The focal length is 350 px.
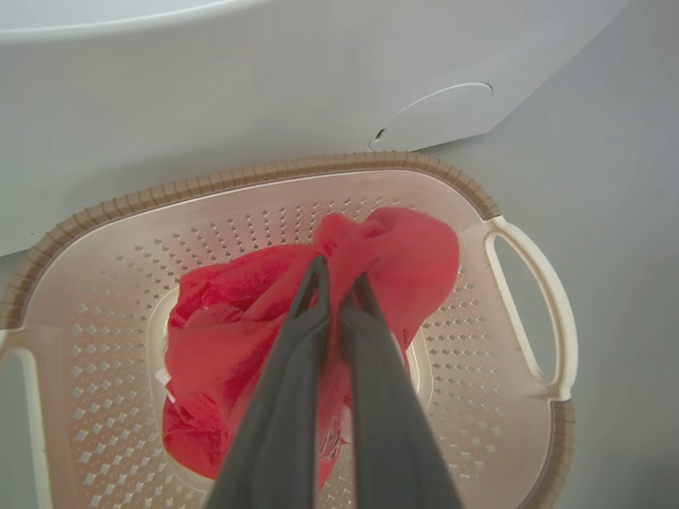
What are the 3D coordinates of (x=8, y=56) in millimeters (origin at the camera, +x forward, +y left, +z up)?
(131, 134, 80)

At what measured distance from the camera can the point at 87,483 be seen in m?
0.186

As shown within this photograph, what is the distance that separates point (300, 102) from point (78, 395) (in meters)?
0.220

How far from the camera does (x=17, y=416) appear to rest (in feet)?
0.995

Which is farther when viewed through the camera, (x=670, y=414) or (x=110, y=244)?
(x=670, y=414)

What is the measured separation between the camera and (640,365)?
0.391 metres

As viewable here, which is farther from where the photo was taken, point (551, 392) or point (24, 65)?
point (551, 392)

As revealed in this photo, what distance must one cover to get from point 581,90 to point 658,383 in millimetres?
390

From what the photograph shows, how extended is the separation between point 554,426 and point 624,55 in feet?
1.883

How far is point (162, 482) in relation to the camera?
237mm

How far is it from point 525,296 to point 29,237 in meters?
0.486

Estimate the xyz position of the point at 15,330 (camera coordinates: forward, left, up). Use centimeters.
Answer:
(17.0, 16.2, -3.8)

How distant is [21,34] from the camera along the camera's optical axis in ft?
0.416

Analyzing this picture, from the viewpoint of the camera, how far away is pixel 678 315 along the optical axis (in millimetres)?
410

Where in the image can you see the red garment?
(414,248)

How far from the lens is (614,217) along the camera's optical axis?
428 mm

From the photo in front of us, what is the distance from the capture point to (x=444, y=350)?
0.325 meters

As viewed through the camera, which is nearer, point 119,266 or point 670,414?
point 119,266
